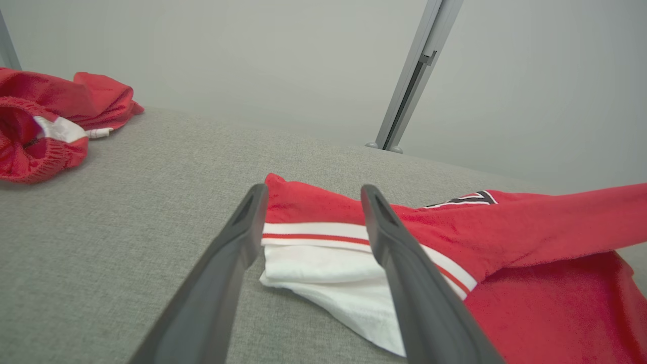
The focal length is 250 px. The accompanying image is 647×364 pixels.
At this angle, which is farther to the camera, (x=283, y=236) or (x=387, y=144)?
(x=387, y=144)

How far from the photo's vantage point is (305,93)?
2.108ft

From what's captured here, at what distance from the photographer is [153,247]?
7.07 inches

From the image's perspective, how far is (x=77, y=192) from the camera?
0.21 metres

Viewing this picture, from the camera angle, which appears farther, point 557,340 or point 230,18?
point 230,18

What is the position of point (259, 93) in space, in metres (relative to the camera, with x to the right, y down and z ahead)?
(-0.166, -0.209, 0.648)

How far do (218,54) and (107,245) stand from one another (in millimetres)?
551

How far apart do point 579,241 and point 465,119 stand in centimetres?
55.9

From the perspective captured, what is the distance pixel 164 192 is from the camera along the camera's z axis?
0.23 meters

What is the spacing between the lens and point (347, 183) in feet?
0.95

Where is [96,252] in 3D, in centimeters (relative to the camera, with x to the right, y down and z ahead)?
(-15.9, 5.6, 16.8)

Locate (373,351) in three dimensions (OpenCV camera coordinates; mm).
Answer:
(32, 112, 153)

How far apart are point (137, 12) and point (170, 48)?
0.10m

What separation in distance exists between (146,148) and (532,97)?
0.85 meters

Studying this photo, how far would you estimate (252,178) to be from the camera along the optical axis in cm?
26.7

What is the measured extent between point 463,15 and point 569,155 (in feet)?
1.81

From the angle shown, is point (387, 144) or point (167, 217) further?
point (387, 144)

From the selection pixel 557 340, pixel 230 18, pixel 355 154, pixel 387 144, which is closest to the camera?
pixel 557 340

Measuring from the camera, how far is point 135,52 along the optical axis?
0.60 m

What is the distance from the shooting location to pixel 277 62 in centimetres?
60.3

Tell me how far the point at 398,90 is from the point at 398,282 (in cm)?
64.2

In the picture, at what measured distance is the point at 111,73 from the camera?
24.53 inches

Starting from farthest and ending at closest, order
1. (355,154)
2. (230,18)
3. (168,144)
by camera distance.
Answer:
(230,18) > (355,154) > (168,144)
